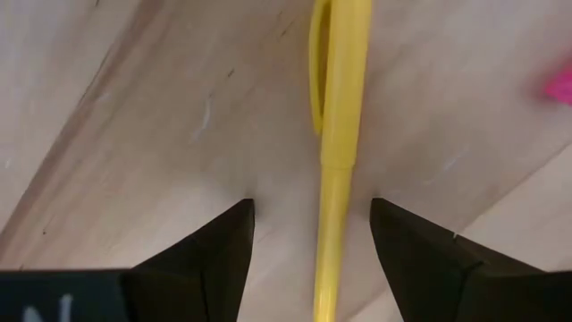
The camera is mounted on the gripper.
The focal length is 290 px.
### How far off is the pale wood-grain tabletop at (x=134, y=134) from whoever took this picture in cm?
9.8 cm

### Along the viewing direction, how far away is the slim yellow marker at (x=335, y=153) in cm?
9.3 cm

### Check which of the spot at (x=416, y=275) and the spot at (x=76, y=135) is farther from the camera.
the spot at (x=76, y=135)

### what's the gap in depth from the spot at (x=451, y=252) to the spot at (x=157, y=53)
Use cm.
2.4 cm

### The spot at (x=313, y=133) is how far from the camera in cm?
9.9 cm

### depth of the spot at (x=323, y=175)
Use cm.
9.9 cm

